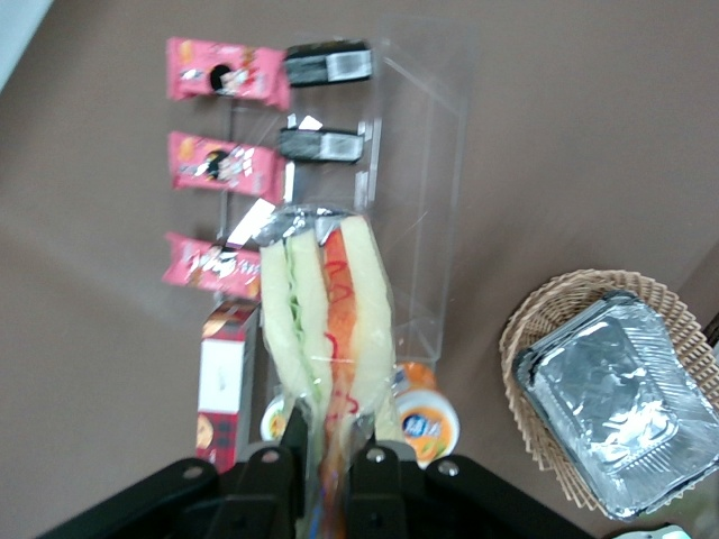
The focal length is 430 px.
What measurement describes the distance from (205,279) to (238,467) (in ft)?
1.240

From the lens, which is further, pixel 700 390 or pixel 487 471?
pixel 700 390

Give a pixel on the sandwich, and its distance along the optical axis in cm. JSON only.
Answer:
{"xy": [326, 320], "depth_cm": 15.3}

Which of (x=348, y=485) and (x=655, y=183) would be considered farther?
(x=655, y=183)

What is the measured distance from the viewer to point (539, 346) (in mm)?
467

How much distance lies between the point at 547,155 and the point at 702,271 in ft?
0.804

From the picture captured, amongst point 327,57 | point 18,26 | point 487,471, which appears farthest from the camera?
point 18,26

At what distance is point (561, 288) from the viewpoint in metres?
0.465

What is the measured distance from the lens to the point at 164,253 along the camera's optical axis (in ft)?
1.701

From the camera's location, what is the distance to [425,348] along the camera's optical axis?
540 millimetres

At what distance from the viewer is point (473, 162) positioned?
19.98 inches

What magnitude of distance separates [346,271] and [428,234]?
36.5 cm

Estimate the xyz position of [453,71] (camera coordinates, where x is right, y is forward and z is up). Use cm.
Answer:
(10.1, 49.2, 22.8)

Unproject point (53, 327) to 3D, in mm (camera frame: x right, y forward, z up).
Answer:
(-385, 530, -71)

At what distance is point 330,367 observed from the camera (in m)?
0.142

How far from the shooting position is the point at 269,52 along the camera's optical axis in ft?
1.393

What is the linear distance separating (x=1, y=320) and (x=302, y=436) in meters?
0.588

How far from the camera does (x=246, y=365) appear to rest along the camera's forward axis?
44.4cm
